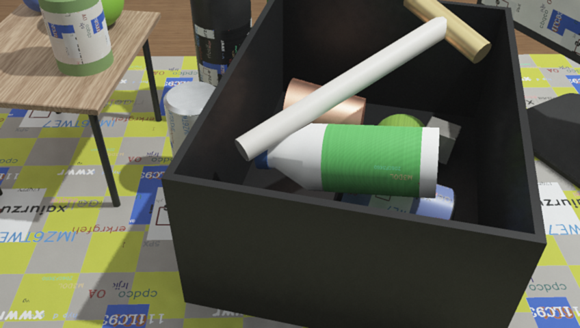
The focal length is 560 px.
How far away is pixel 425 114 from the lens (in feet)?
2.67

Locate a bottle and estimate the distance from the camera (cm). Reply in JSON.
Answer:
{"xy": [358, 159], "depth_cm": 52.1}

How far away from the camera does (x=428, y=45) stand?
61.0cm

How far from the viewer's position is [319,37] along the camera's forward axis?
78.2 centimetres

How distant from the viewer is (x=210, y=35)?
2.289 feet

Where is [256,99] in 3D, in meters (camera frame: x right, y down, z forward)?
(-0.042, -0.080, 0.698)

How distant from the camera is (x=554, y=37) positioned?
0.76 meters

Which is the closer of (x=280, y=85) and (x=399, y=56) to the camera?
(x=399, y=56)

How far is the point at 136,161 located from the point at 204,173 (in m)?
0.22

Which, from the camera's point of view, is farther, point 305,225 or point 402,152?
point 402,152

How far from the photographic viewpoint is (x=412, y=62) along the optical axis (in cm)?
77.4

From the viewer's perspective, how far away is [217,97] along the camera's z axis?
0.55m

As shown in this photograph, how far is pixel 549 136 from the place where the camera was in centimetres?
76.6

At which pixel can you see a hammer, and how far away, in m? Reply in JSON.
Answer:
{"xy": [368, 74], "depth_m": 0.581}

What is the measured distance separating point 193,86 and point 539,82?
0.56 meters

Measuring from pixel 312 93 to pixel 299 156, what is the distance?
0.239ft

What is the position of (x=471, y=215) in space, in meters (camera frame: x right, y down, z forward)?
(0.214, 0.061, 0.660)

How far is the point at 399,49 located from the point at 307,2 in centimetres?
20.6

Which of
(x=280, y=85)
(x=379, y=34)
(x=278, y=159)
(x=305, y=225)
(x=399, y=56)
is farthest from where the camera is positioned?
(x=280, y=85)
